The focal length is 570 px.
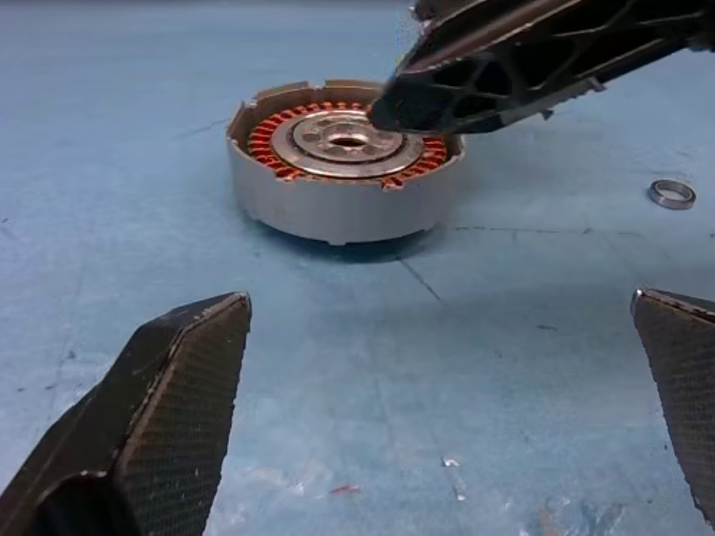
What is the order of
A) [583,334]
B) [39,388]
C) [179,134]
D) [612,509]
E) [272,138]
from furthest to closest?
[179,134], [272,138], [583,334], [39,388], [612,509]

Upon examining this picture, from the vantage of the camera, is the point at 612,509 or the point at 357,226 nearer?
the point at 612,509

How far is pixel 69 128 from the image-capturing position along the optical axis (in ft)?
0.953

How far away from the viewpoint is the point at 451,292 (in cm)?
20.7

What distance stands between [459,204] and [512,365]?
9.2 centimetres

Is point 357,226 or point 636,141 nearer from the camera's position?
point 357,226

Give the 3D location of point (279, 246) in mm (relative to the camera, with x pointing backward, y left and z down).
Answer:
(-223, 30, -8)

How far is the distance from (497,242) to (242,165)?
0.105m

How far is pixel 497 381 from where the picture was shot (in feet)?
0.574

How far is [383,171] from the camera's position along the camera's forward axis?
20.9cm

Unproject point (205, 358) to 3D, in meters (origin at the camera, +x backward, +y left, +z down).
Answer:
(-0.085, 0.022, 0.013)

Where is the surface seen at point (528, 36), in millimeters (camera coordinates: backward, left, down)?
(-119, -37, -50)

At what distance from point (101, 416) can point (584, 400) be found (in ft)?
0.474

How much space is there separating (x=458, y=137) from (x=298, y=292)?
0.285 feet

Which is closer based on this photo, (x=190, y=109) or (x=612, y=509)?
(x=612, y=509)

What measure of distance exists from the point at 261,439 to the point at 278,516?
0.023 m

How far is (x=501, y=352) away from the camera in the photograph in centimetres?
18.4

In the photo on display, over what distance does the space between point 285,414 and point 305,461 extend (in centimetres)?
1.6

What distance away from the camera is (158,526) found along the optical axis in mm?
69

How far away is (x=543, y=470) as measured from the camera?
0.151m

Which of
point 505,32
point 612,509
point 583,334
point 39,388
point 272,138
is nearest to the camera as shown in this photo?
point 505,32

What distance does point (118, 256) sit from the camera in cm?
21.3

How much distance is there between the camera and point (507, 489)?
0.148 meters
